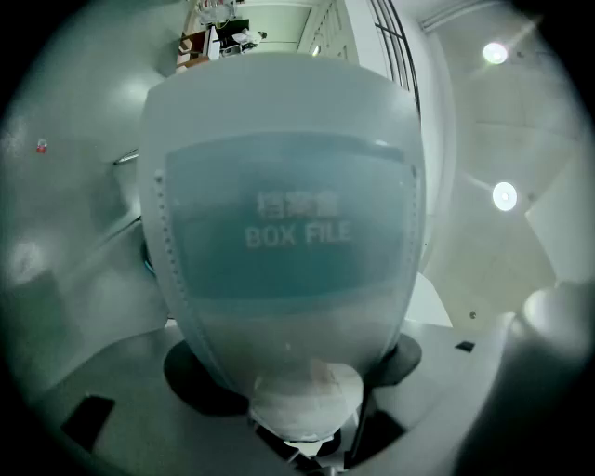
The distance between the lens and the spot at pixel (307, 277) is 2 in.
The spot at pixel (348, 272) sits 2 in from the camera.
The distance of the spot at pixel (307, 277) from the spot at pixel (238, 171) is about 2 in.
From the look of it, the spot at pixel (195, 267) is 2 in from the camera.
From the lens, the spot at pixel (362, 240) is about 2 in away.
